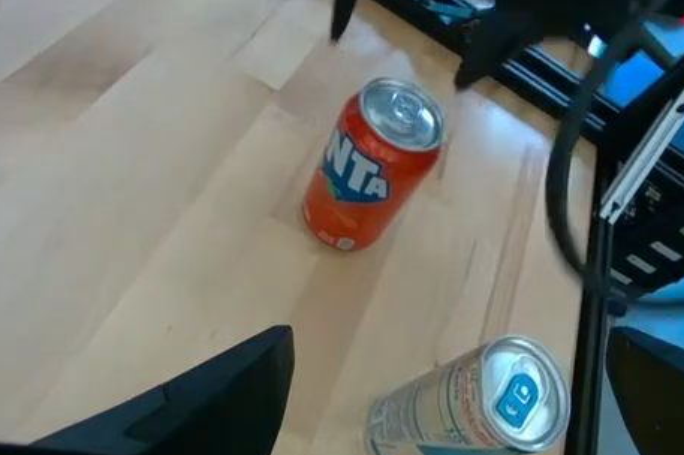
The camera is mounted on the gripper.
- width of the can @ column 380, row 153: 6.0 centimeters
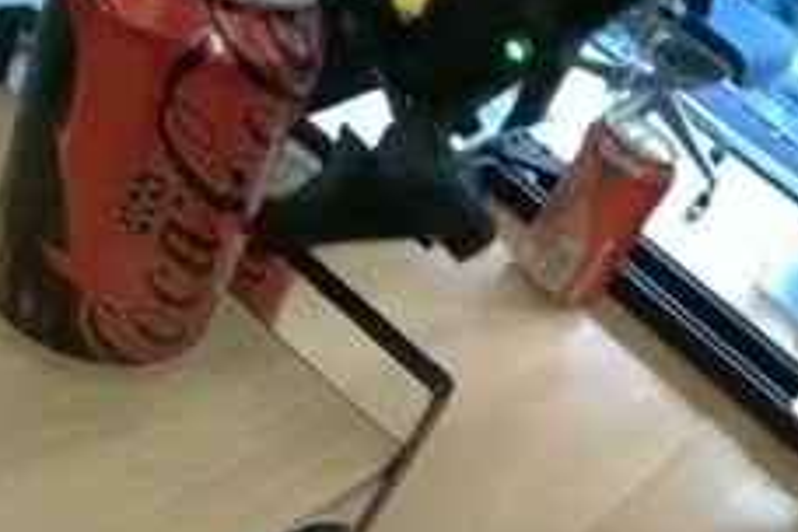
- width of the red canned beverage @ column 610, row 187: 6.3 centimeters
